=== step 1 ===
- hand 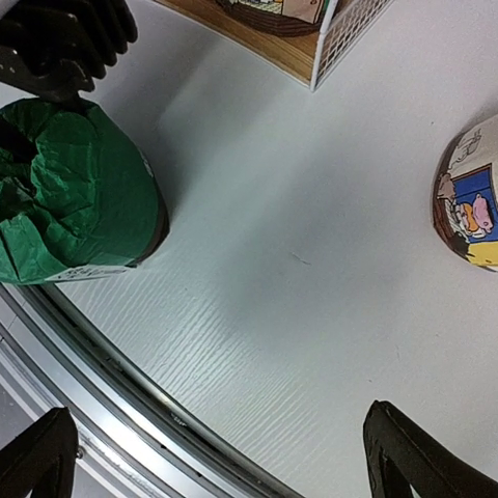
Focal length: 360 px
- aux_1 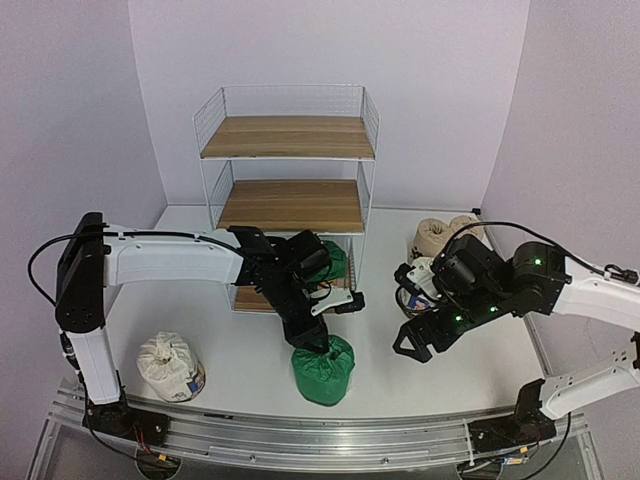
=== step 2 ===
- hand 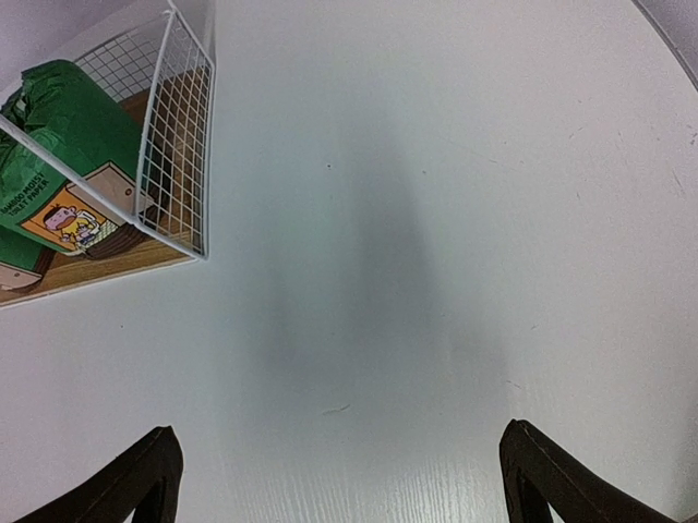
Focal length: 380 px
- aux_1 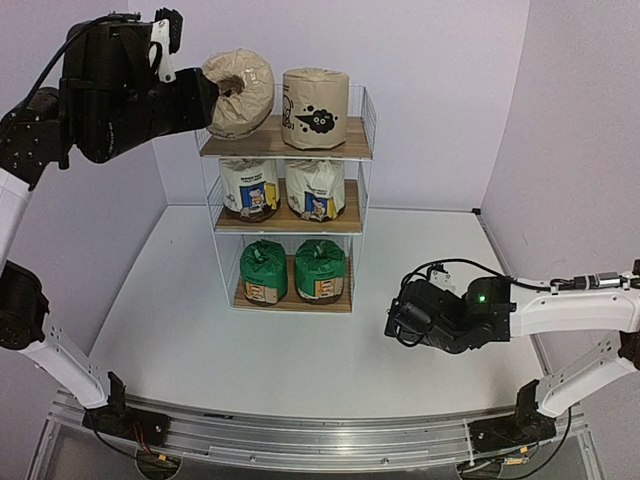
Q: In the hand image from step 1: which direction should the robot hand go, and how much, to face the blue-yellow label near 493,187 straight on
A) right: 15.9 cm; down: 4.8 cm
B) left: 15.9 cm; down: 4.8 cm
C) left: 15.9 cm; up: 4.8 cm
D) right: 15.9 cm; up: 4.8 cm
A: D
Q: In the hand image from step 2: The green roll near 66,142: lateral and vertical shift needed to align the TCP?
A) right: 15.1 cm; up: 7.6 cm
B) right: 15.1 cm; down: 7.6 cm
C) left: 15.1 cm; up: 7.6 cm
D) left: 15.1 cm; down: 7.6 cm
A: C
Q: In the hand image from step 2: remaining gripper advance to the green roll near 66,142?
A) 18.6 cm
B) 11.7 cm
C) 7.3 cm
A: B
